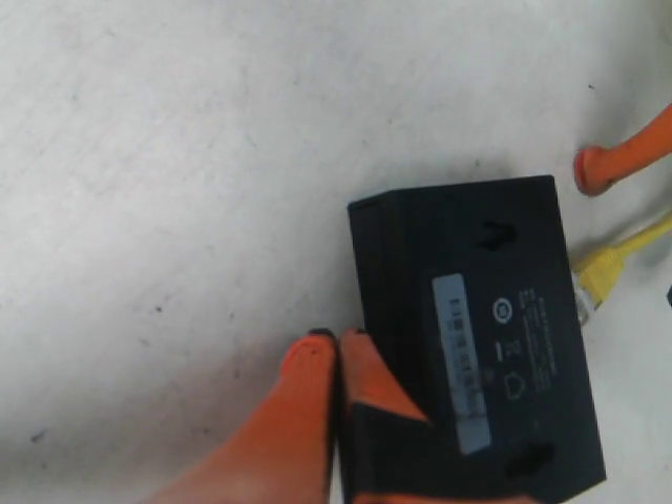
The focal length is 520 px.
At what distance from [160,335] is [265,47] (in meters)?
0.073

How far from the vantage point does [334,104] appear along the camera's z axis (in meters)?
0.137

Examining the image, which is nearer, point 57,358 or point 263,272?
point 57,358

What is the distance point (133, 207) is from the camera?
0.111m

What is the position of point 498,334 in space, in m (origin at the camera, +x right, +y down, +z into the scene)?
(0.036, 0.023, 0.114)

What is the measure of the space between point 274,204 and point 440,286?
0.045 m

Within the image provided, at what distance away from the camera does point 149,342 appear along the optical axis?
0.358 feet

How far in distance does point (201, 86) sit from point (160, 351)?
0.198 ft

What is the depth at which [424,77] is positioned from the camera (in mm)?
152

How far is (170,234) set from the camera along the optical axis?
11.4cm

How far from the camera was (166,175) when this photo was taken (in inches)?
4.52

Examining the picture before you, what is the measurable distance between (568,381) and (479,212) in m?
0.047

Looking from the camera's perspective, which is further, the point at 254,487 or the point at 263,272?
the point at 263,272

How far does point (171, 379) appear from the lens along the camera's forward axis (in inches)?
4.34

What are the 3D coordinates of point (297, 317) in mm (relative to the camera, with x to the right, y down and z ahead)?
(-9, 21, 125)

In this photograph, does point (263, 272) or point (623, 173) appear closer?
point (263, 272)

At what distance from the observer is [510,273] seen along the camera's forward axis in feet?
0.385

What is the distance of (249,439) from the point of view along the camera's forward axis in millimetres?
72

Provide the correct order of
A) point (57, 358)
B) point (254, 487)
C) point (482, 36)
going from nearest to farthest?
1. point (254, 487)
2. point (57, 358)
3. point (482, 36)

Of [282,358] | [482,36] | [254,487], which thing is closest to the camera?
[254,487]

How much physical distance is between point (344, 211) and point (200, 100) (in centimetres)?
4.5

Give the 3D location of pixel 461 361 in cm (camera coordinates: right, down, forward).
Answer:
(2.7, 2.8, 10.9)

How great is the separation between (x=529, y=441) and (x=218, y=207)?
87 millimetres
